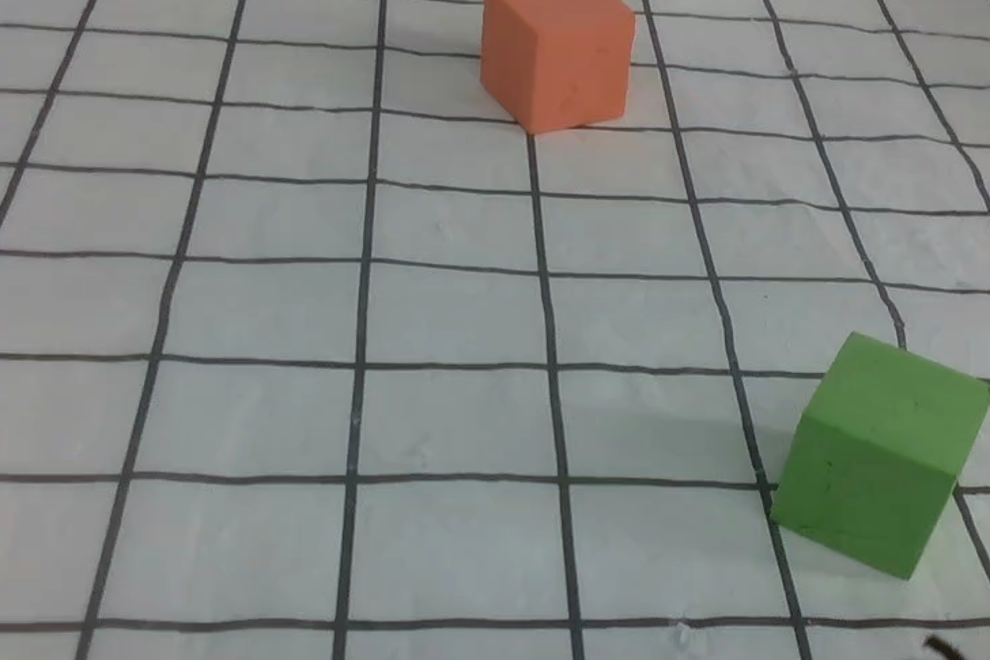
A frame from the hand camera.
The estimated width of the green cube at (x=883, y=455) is 35 mm.
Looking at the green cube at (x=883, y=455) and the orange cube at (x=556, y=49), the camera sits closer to the green cube.
